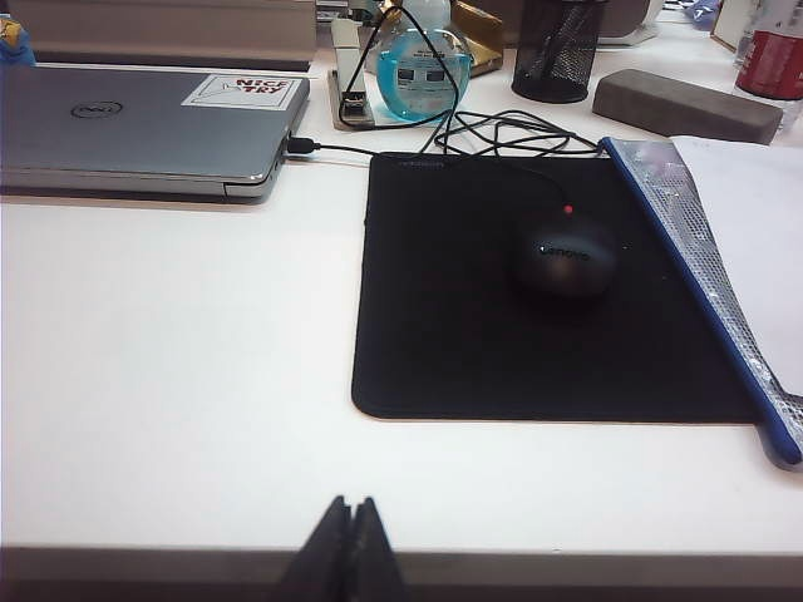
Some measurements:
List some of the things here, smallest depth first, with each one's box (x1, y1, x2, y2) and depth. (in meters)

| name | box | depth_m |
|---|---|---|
| black mouse pad | [353, 156, 757, 423] | 0.305 |
| black computer mouse | [512, 206, 617, 300] | 0.318 |
| white paper | [673, 137, 803, 395] | 0.405 |
| gray laptop | [0, 66, 309, 203] | 0.443 |
| blue liquid bottle | [376, 0, 473, 120] | 0.524 |
| white paper | [182, 74, 300, 110] | 0.527 |
| gray eraser block | [592, 69, 783, 144] | 0.537 |
| black mesh pen holder | [512, 0, 607, 103] | 0.592 |

